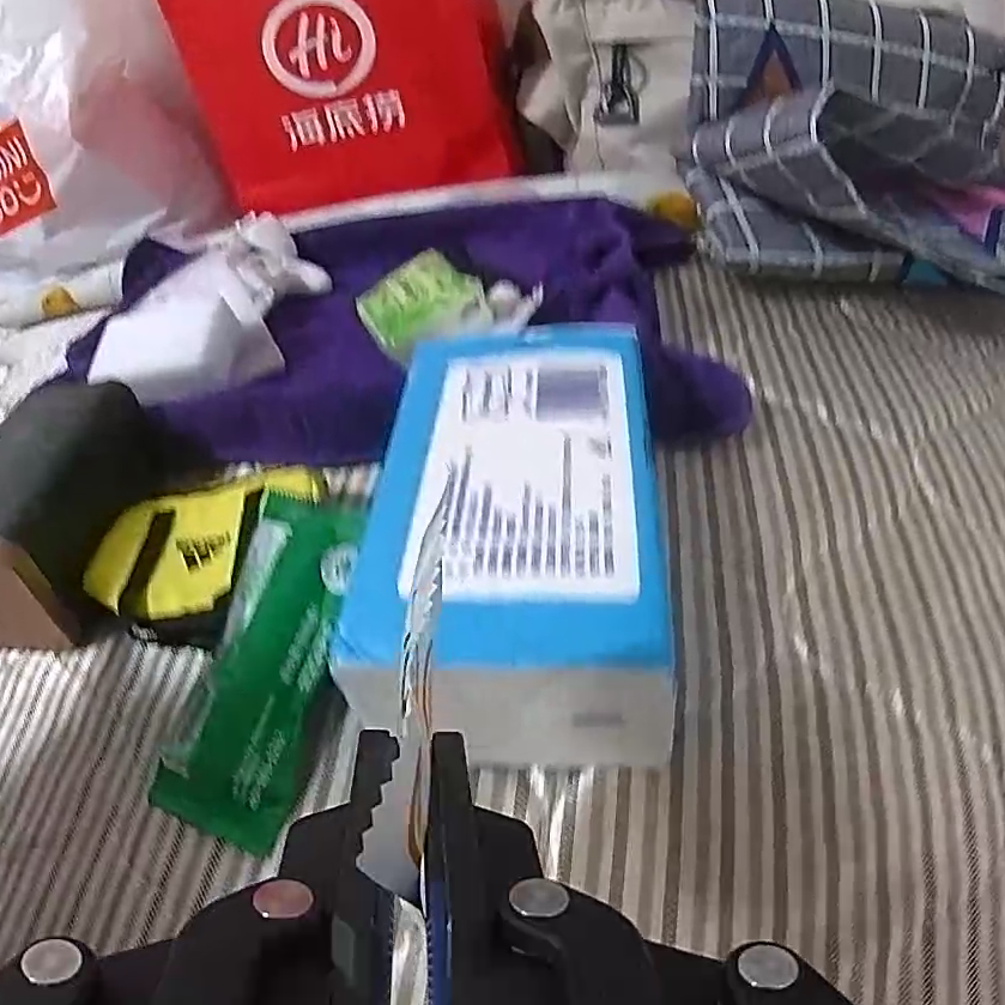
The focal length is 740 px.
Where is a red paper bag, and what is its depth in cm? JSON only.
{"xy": [337, 23], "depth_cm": 41.8}
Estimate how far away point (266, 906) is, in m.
0.074
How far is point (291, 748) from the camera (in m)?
0.237
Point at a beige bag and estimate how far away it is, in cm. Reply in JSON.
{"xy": [610, 61], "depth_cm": 41.6}
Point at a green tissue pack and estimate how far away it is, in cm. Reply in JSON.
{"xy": [230, 769], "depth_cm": 23.5}
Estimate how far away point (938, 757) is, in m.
0.184
